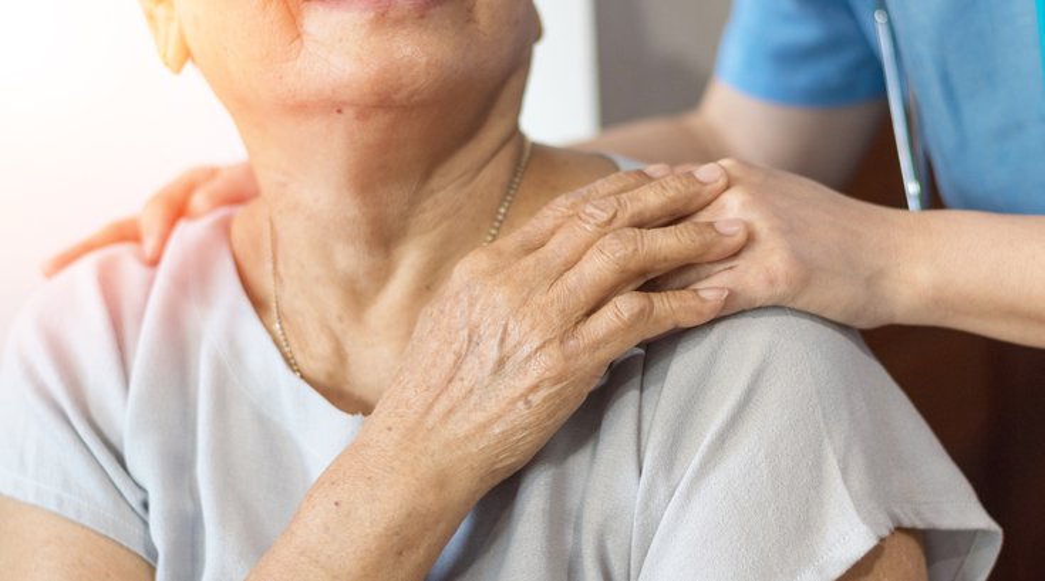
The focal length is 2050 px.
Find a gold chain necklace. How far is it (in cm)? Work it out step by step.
Pixel: (488, 240)
Edges: (275, 311), (528, 164)
Apparent size = √((528 - 275)² + (311 - 164)²) = 293 px
True size ≈ 14.0 cm
Depth = focal length · true size / apparent size = 2050 · 14.0 / 293 = 98.0 cm
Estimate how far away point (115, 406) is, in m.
0.974
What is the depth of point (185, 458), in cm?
96.5
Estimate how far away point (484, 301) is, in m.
0.879
